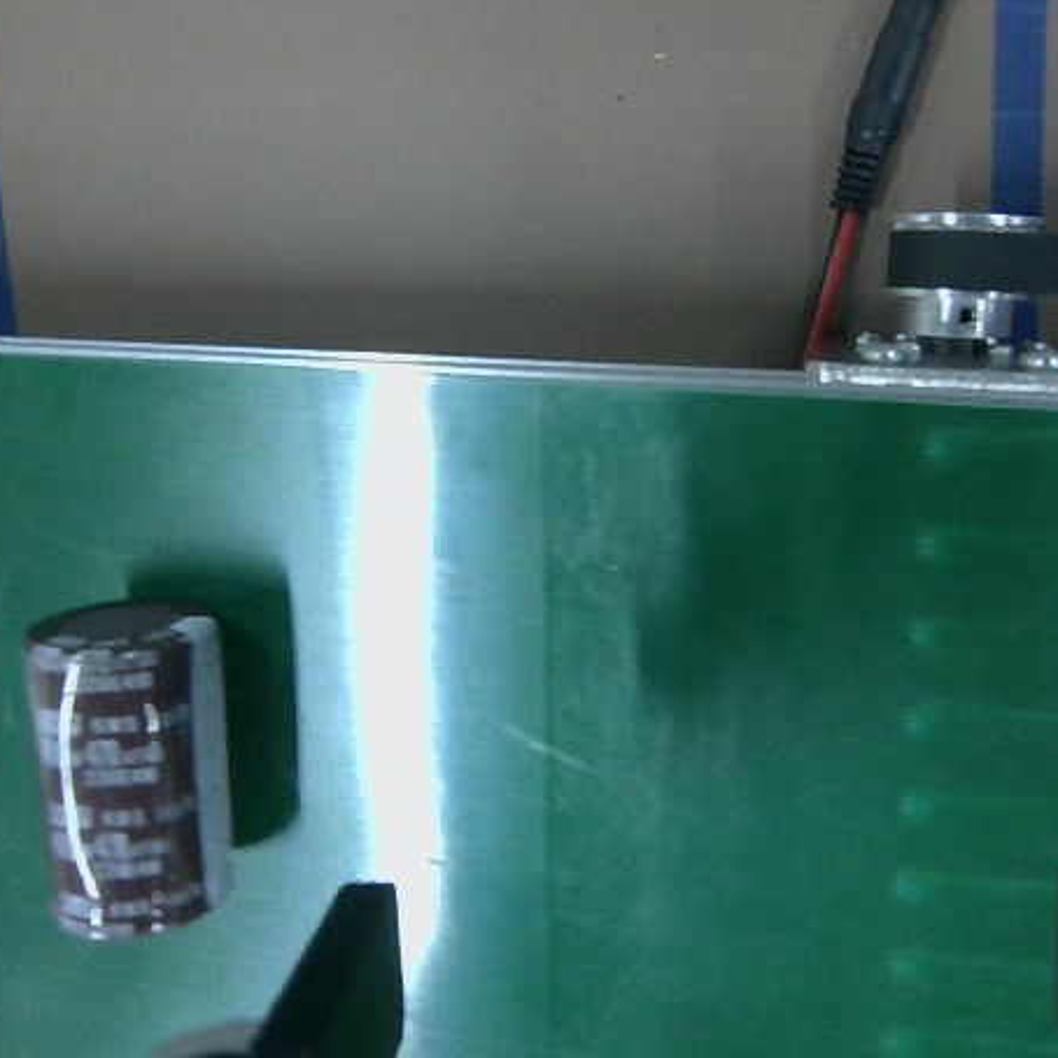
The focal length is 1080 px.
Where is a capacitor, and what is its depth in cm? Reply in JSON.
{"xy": [120, 674], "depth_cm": 18.1}
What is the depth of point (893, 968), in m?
0.187
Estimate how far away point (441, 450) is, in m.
0.184
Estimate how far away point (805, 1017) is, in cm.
19.1
